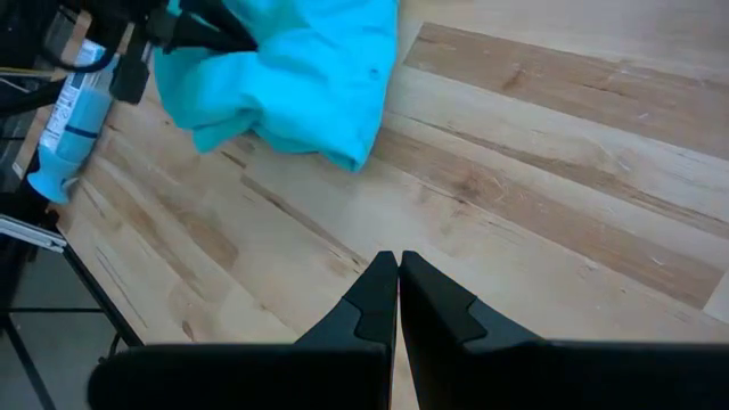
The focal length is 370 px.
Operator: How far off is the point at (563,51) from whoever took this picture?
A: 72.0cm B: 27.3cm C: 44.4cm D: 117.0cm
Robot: B
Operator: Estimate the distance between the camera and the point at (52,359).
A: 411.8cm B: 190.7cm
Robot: B
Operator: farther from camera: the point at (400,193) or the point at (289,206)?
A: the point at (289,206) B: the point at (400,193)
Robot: A
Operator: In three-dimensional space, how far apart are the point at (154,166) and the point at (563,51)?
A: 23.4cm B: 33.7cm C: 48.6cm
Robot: C
